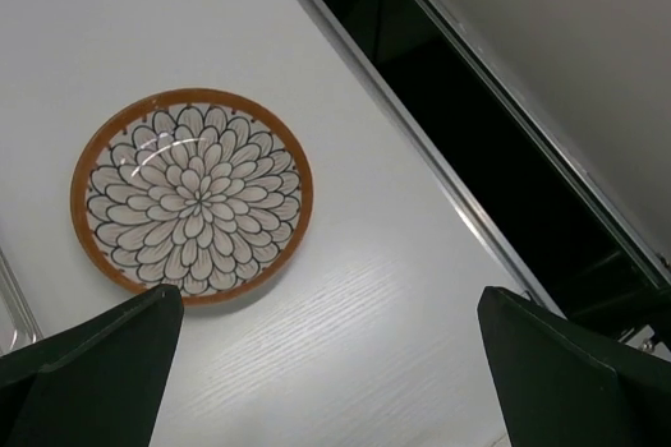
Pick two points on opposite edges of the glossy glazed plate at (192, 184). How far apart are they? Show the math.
Real size ≈ 20.2 cm
Opposite edges: (77, 166), (307, 223)
Size in pixels = √((307 - 77)² + (223 - 166)²) = 237 px
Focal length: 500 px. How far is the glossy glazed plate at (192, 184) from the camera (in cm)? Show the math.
Depth = focal length · real size / size in pixels = 500 · 20.2 / 237 = 42.6 cm
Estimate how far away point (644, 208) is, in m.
0.563
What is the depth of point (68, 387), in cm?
9.0
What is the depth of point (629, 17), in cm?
48.4
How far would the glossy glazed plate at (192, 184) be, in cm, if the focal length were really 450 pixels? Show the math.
Depth = focal length · real size / size in pixels = 450 · 20.2 / 237 = 38.4 cm
